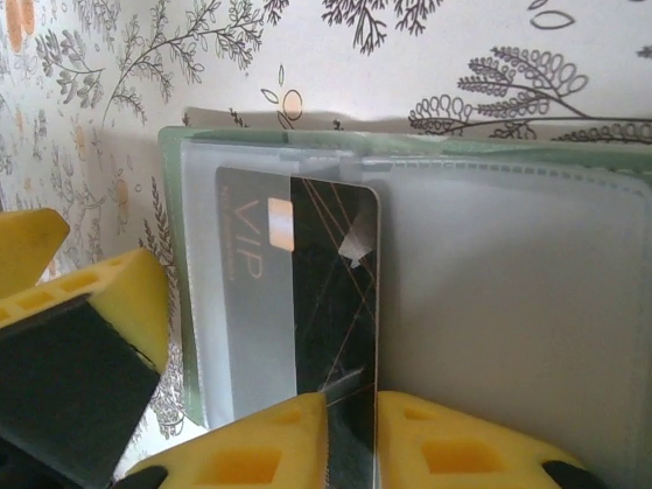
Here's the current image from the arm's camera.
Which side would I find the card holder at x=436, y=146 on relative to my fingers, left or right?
right
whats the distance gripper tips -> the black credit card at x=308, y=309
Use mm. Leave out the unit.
25
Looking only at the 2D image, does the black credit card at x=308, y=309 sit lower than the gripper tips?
no
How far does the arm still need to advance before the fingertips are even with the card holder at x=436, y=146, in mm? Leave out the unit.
8
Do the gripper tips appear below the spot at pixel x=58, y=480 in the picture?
no
